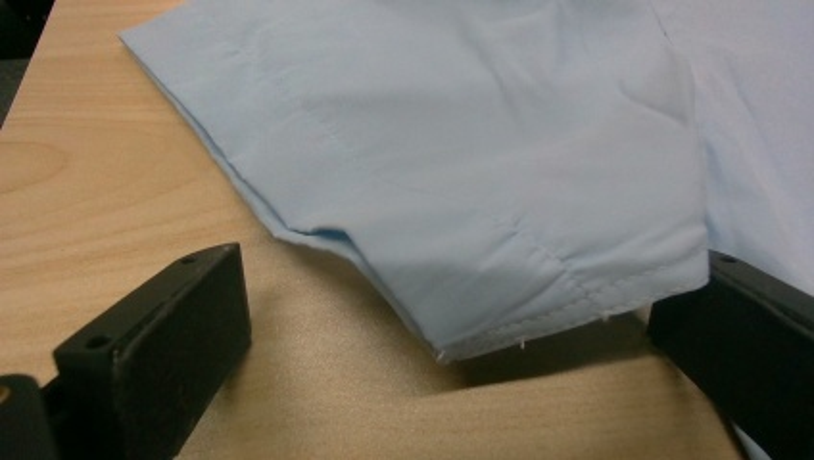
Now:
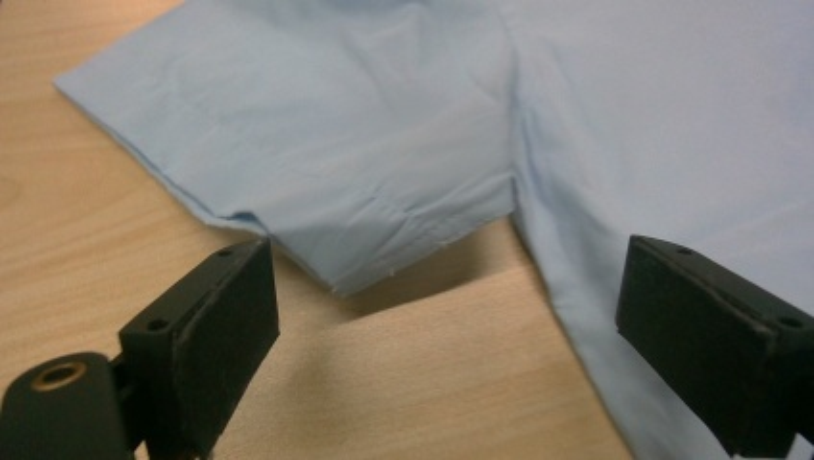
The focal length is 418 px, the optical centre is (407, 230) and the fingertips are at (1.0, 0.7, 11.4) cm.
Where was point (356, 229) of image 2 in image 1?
[492, 275]
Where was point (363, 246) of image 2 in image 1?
[497, 301]
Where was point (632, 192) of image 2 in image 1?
out of view
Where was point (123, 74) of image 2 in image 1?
[198, 36]
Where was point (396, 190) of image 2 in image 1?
[546, 227]
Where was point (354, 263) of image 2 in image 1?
[477, 323]
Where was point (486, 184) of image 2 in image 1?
[677, 240]
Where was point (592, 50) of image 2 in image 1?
[778, 71]
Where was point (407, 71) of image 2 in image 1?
[541, 72]
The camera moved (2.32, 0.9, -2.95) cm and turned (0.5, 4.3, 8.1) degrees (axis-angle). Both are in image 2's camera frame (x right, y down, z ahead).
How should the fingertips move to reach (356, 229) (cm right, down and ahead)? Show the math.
In image 1: (492, 275)
Lens distortion: small
With the camera's turn undone = (492, 275) rotated by (-0.5, -4.3, -8.1) degrees = (466, 268)
Shift in x = 466 - 356 = 110 px
Pixels from centre = 466 - 407 = 59 px
Depth = (focal length * move right - pixels from centre * move ahead) / shift = (418 * 2.32 - 59 * (-2.95)) / 110 = (969.76 - (-174.05)) / 110 = 1143.81 / 110 = 10.4 cm
Right of the camera = (x - centre x) * depth / focal length = (356 - 407) * 10.4 / 418 = -1.3 cm
Down from the camera = (y - centre y) * depth / focal length = (229 - 230) * 10.4 / 418 = 0.0 cm
From the fingertips = (right, down, depth) - fingertips = (-1.3, 0.0, 10.4) - (1.0, 0.7, 11.4) = (-2.3, -0.7, -1.0) cm
Would the fingertips close on that exact spot? maybe
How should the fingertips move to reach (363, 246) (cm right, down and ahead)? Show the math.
In image 1: (497, 301)
Lens distortion: small
With the camera's turn undone = (497, 301) rotated by (-0.5, -4.3, -8.1) degrees = (474, 293)
Shift in x = 474 - 363 = 111 px
Pixels from centre = 474 - 407 = 67 px
Depth = (focal length * move right - pixels from centre * move ahead) / shift = (418 * 2.32 - 67 * (-2.95)) / 111 = (969.76 - (-197.65)) / 111 = 1167.41 / 111 = 10.5 cm
Right of the camera = (x - centre x) * depth / focal length = (363 - 407) * 10.5 / 418 = -1.1 cm
Down from the camera = (y - centre y) * depth / focal length = (246 - 230) * 10.5 / 418 = 0.4 cm
From the fingertips = (right, down, depth) - fingertips = (-1.1, 0.4, 10.5) - (1.0, 0.7, 11.4) = (-2.1, -0.3, -0.9) cm
Would the fingertips close on that exact spot? maybe
